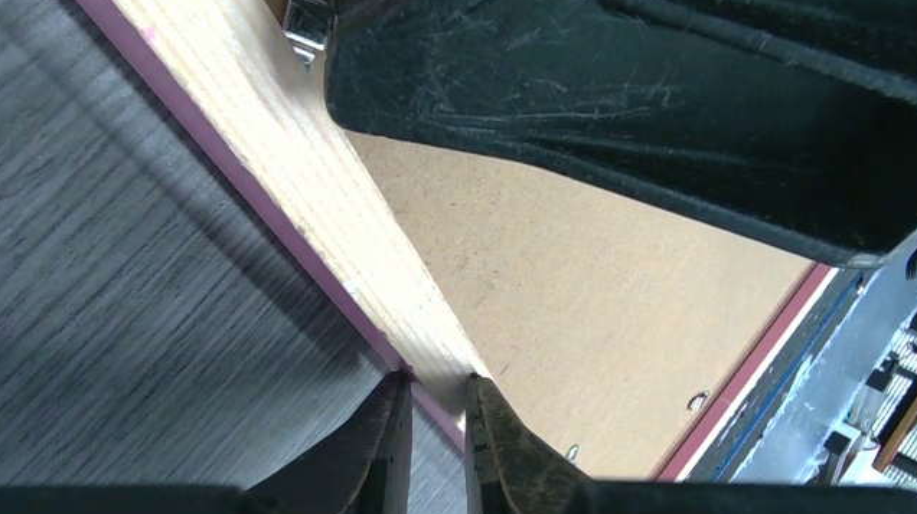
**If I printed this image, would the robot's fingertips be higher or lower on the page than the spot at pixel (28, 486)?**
higher

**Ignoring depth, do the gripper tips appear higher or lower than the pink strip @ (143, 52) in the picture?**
lower

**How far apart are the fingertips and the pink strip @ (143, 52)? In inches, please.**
approximately 3.6 inches

